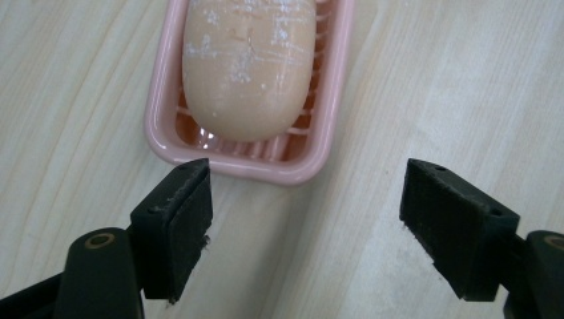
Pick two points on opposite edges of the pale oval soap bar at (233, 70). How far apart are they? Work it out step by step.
Real size ≈ 5.4 cm
Endpoints: (182, 70), (310, 70)
Size in the image = 310 − 182 = 128 px
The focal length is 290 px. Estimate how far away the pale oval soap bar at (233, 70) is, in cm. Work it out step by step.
Distance = focal length × real size / size in the image = 290 × 5.4 / 128 = 12.2 cm
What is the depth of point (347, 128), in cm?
15.7
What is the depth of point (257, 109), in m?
0.12
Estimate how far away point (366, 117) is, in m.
0.16
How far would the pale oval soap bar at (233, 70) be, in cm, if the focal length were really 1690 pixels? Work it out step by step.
Distance = focal length × real size / size in the image = 1690 × 5.4 / 128 = 71.3 cm
